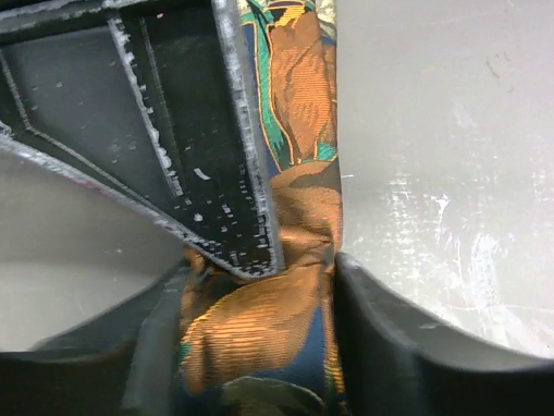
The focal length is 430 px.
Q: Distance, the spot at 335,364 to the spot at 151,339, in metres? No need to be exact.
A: The distance is about 0.05 m.
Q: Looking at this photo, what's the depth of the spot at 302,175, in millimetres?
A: 120 mm.
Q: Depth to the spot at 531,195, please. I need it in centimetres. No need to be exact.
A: About 16 cm from the camera.
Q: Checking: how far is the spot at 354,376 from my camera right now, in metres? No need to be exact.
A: The spot at 354,376 sits about 0.11 m away.
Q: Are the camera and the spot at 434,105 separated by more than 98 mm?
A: Yes.
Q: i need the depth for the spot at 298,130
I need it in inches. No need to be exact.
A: Maybe 5 in.
